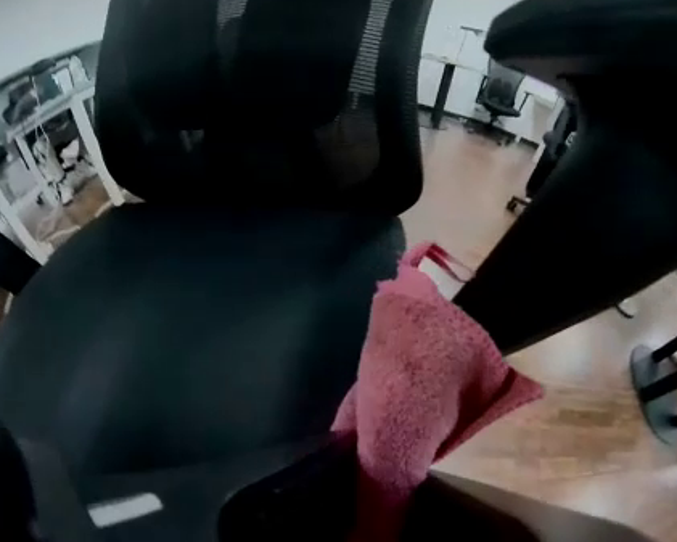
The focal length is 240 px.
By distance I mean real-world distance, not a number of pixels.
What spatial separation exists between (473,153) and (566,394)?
2221 millimetres

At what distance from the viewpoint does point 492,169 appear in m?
1.808

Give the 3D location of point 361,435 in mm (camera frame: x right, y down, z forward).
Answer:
(7, 65, 82)

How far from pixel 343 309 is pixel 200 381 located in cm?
10.9

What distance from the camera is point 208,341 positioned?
15.9 cm

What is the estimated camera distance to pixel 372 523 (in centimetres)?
6.3

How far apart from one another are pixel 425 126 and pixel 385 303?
3.046m

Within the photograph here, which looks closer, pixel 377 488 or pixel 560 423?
pixel 377 488

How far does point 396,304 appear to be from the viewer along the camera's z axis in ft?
0.334

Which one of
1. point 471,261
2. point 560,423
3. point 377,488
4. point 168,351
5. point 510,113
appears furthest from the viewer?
point 510,113

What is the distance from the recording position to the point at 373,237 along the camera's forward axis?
0.825 ft

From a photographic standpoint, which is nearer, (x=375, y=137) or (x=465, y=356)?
(x=465, y=356)

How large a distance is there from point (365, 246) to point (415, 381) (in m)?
0.170

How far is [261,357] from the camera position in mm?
152

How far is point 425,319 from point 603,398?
3.864 feet

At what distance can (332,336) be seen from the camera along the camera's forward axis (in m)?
0.163

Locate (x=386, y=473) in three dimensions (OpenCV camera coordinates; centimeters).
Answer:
(1.5, 7.5, 7.0)

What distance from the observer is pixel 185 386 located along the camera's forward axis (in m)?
0.135

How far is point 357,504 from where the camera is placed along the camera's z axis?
0.070 meters

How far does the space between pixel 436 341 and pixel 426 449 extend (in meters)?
0.043

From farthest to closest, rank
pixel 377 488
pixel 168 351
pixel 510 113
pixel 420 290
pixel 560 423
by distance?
1. pixel 510 113
2. pixel 560 423
3. pixel 168 351
4. pixel 420 290
5. pixel 377 488

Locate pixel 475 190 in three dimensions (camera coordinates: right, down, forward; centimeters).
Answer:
(90.5, -58.8, 149.6)

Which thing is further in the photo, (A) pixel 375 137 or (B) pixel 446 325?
(A) pixel 375 137
